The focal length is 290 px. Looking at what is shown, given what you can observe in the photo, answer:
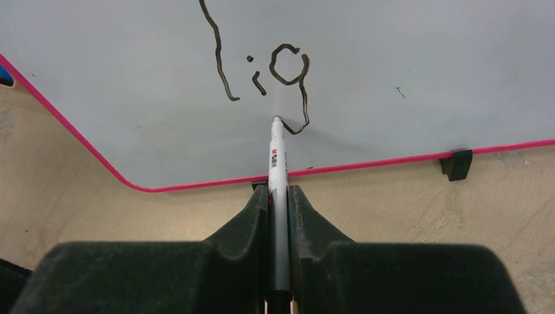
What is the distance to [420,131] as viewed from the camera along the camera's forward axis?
198 millimetres

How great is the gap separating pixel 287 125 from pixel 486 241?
19.4 centimetres

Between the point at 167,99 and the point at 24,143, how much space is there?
0.896 feet

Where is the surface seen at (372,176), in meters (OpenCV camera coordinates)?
(0.085, 0.018, 0.254)

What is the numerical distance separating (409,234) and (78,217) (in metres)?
0.340

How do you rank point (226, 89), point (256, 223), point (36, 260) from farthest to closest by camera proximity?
point (36, 260)
point (226, 89)
point (256, 223)

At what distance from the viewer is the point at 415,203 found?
0.246 m

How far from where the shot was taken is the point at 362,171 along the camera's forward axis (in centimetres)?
25.6

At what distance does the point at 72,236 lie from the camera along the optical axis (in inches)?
12.32

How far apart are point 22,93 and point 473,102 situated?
0.458 metres

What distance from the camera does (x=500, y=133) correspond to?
197 mm

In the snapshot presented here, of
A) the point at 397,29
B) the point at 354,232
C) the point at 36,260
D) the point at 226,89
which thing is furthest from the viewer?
the point at 36,260

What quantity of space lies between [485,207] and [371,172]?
97 millimetres

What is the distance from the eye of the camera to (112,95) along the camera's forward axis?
0.185 meters

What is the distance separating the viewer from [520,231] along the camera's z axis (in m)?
0.228

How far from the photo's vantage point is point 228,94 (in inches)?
7.13

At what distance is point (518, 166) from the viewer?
9.09 inches

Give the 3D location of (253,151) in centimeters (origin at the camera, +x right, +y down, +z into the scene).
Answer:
(-1.8, -0.4, 21.8)

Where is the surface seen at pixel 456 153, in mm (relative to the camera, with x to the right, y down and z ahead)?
(133, -2, 210)

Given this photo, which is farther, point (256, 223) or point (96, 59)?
point (96, 59)

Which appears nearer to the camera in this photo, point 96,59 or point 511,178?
point 96,59

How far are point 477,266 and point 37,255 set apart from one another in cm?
42.1
